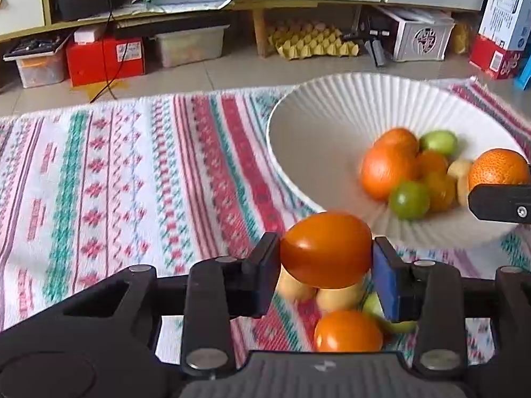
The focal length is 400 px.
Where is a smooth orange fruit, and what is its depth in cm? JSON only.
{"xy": [325, 249], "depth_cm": 14.2}
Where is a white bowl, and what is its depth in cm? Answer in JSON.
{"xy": [314, 129], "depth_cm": 32.3}
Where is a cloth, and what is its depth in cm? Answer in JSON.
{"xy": [301, 331], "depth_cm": 20.7}
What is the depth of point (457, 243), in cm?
22.7
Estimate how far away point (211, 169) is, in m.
0.292
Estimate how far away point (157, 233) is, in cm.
23.8
